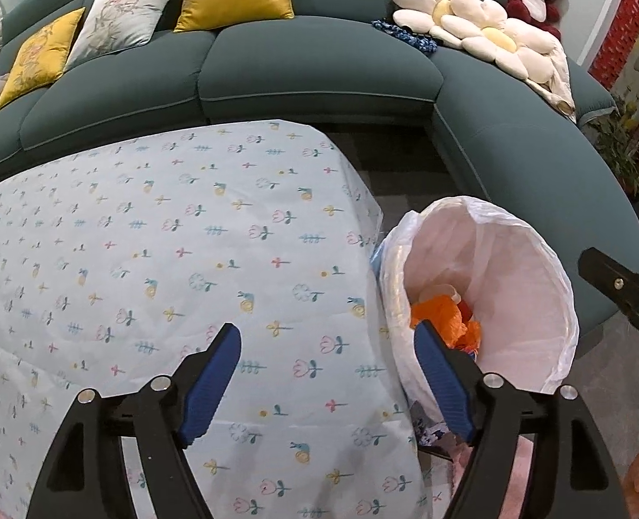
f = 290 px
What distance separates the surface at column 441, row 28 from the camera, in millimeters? 795 mm
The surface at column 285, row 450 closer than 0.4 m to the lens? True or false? true
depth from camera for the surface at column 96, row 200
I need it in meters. 0.276 m
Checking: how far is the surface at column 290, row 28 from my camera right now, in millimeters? 661 mm
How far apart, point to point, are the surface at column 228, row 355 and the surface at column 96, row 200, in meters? 0.323 m
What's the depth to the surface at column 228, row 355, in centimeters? 10.2 cm
